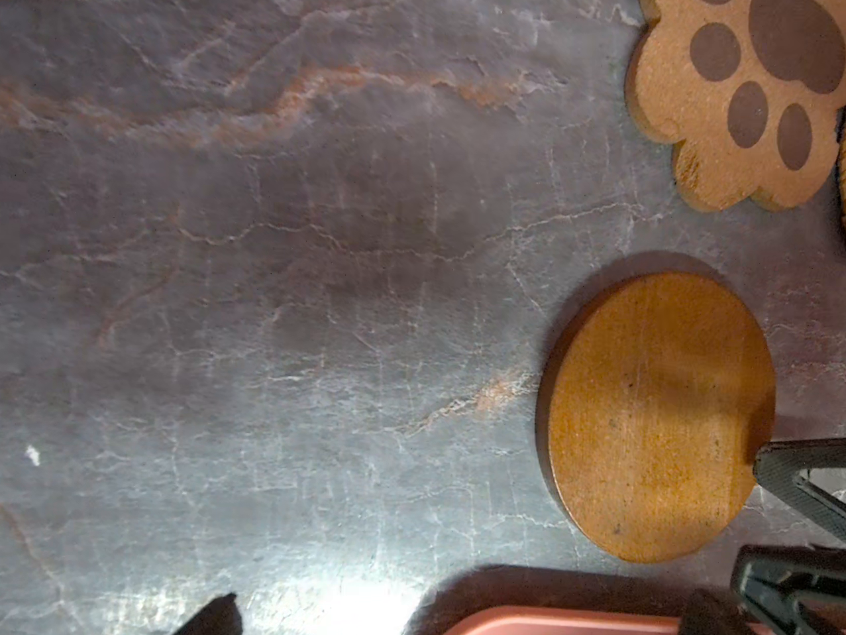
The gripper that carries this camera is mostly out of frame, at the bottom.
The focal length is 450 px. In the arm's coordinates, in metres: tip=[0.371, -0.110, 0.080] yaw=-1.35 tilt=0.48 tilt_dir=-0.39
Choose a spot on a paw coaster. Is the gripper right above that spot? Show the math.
Paw coaster: at (752, 85)
Spot straight below the gripper: (400, 498)
Error right in the picture ≈ 0.144 m
Error up in the picture ≈ 0.148 m
Picture right, in the arm's axes = (cos(yaw), sin(yaw)) = (cos(-1.35), sin(-1.35)) = (0.219, -0.976)
Picture up, in the arm's axes = (-sin(yaw), cos(yaw)) = (0.976, 0.219)
Move = error right × picture right + error up × picture up = 0.144 × (0.219, -0.976) + 0.148 × (0.976, 0.219) = (0.176, -0.108) m
New position = tip + move = (0.371, -0.110) + (0.176, -0.108) = (0.547, -0.218) m
Distance to move = √(0.176² + (-0.108)²) = 0.206 m
Lined up (within 0.02 m)? 0.206 ≥ 0.02, so no
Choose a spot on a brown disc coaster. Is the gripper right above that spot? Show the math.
Brown disc coaster: at (654, 417)
Spot straight below the gripper: (400, 498)
Error right in the picture ≈ 0.101 m
Error up in the picture ≈ 0.024 m
Picture right, in the arm's axes = (cos(yaw), sin(yaw)) = (cos(-1.35), sin(-1.35)) = (0.219, -0.976)
Picture up, in the arm's axes = (-sin(yaw), cos(yaw)) = (0.976, 0.219)
Move = error right × picture right + error up × picture up = 0.101 × (0.219, -0.976) + 0.024 × (0.976, 0.219) = (0.046, -0.093) m
New position = tip + move = (0.371, -0.110) + (0.046, -0.093) = (0.417, -0.203) m
Distance to move = √(0.046² + (-0.093)²) = 0.104 m
Lined up (within 0.02 m)? 0.104 ≥ 0.02, so no
